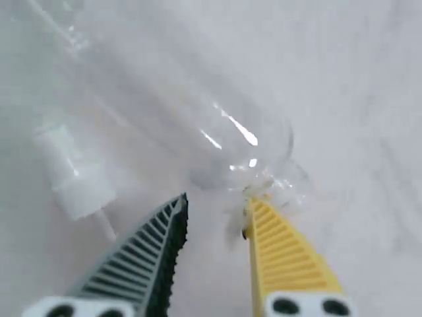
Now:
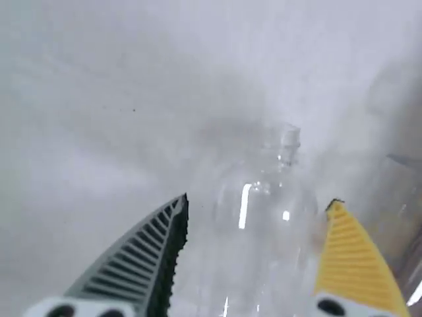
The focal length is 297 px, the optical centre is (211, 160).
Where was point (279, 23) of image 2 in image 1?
out of view
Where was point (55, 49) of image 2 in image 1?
out of view
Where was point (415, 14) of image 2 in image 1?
out of view
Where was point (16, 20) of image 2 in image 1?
out of view
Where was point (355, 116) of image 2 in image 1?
out of view
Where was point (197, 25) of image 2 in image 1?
out of view
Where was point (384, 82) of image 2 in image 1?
out of view
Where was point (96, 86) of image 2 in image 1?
out of view
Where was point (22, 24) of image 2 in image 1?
out of view
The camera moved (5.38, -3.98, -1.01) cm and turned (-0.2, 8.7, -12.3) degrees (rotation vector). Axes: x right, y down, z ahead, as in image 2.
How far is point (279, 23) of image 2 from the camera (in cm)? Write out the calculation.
In image 1: out of view, so can't triangulate
Depth ≈ 11.5 cm
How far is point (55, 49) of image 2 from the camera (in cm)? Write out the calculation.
In image 1: out of view, so can't triangulate
Depth ≈ 11.7 cm
